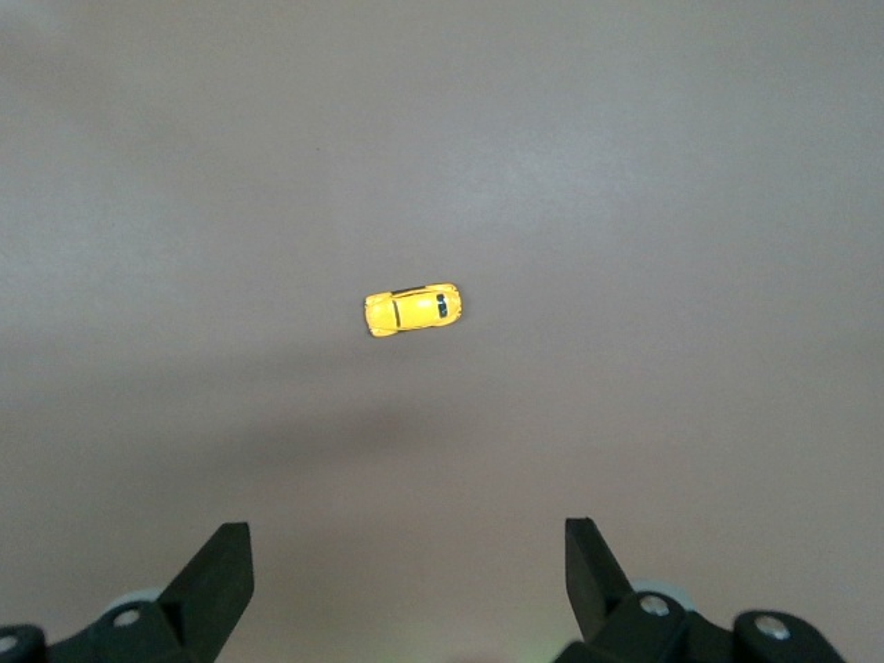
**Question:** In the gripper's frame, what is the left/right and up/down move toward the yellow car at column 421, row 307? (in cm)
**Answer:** 1.0 cm to the left and 4.1 cm up

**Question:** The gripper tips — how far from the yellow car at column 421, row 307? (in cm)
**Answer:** Around 40.9 cm

